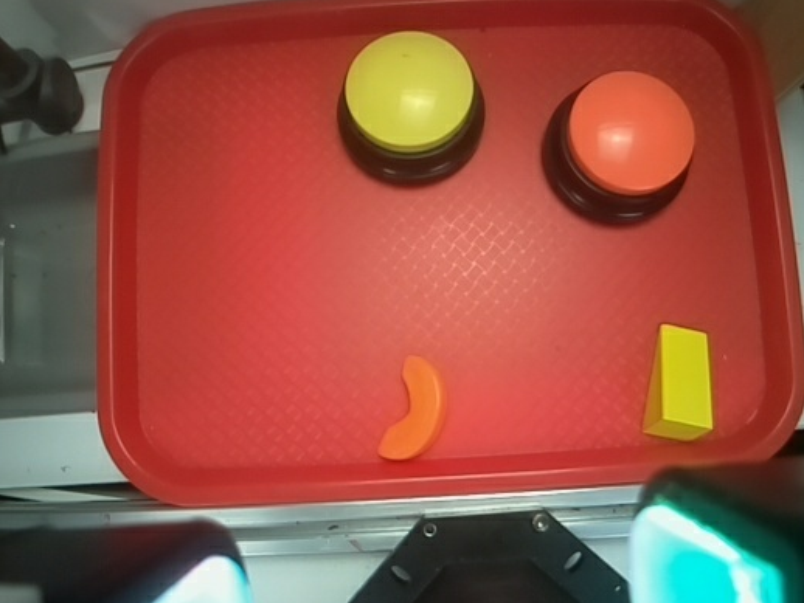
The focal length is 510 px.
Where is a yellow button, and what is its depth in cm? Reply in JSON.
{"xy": [410, 81], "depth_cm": 26.7}
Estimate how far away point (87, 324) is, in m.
0.296
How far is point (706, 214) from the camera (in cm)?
30.2
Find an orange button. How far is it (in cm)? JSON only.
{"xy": [630, 127], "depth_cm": 26.7}
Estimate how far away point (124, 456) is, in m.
0.276
